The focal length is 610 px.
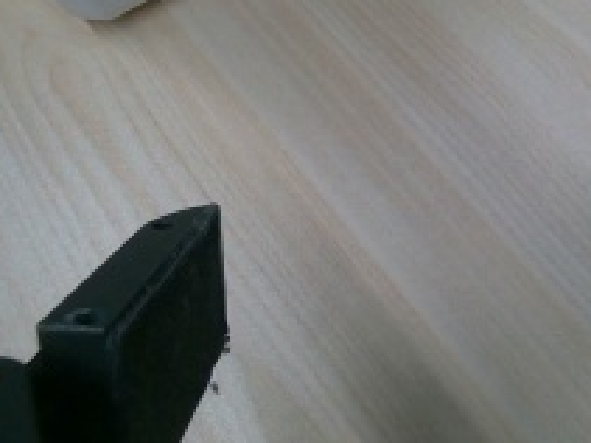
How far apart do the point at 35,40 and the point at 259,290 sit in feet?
0.346

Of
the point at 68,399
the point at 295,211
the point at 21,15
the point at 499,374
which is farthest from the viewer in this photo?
the point at 21,15

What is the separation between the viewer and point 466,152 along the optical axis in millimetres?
156

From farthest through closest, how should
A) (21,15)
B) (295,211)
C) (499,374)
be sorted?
(21,15) → (295,211) → (499,374)

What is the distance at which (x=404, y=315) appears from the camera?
0.146 m

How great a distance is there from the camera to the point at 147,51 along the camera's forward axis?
0.183 metres

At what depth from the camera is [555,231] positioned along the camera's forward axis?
0.146 m

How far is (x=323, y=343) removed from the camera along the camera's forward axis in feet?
0.484

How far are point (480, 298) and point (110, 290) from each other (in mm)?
96

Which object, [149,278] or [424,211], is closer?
[149,278]

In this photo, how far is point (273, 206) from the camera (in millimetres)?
161

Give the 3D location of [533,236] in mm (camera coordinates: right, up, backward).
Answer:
(60, -4, -146)

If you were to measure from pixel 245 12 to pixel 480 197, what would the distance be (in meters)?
0.089

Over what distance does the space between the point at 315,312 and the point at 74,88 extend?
0.097m

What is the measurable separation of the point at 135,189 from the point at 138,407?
4.09 inches

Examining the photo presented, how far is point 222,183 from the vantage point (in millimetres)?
166

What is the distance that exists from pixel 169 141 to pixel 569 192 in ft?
0.354

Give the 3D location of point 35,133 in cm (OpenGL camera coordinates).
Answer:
(-7.2, 2.5, -18.1)

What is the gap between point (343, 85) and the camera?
0.553ft

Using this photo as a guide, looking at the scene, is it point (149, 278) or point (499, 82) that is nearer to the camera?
point (149, 278)

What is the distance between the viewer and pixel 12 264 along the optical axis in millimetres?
169

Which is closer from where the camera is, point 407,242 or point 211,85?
point 407,242

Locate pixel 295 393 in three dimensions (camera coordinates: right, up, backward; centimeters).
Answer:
(0.1, -4.0, -14.5)
